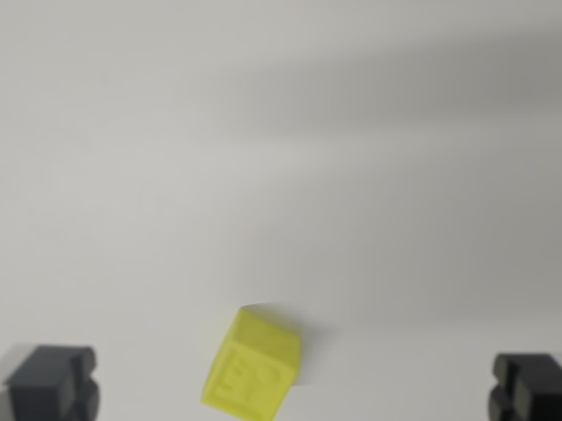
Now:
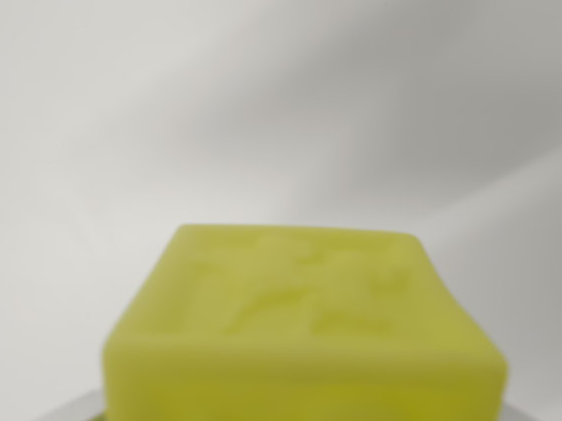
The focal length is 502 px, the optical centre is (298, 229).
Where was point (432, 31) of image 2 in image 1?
[356, 290]
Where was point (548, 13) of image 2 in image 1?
[414, 305]
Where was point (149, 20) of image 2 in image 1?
[218, 226]
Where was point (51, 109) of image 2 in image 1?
[145, 244]
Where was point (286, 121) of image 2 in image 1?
[266, 300]
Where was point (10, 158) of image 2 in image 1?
[109, 258]
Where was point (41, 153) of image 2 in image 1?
[128, 262]
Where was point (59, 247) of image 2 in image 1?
[112, 312]
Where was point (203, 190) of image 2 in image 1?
[206, 315]
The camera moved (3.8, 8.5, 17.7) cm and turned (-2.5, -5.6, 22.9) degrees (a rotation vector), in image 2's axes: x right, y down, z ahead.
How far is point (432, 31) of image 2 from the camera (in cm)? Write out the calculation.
Match in image 1: (356, 290)
Lens distortion: small
With the camera's turn undone = (356, 290) rotated by (2.5, 5.6, -22.9) degrees = (420, 232)
Disparity in y = 232 - 31 = 201 px
Pixels from centre = 232 - 229 = 3 px
Depth = (focal length * move down - pixels from centre * move ahead) / disparity = (502 * 8.5 - 3 * 17.7) / 201 = (4267 - 53.1) / 201 = 4213.9 / 201 = 21.0 cm
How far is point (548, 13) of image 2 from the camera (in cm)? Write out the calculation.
Match in image 1: (414, 305)
Lens distortion: small
With the camera's turn undone = (414, 305) rotated by (2.5, 5.6, -22.9) degrees = (482, 223)
Disparity in y = 223 - 13 = 210 px
Pixels from centre = 223 - 229 = -6 px
Depth = (focal length * move down - pixels from centre * move ahead) / disparity = (502 * 8.5 - (-6) * 17.7) / 210 = (4267 - (-106.2)) / 210 = 4373.2 / 210 = 20.8 cm
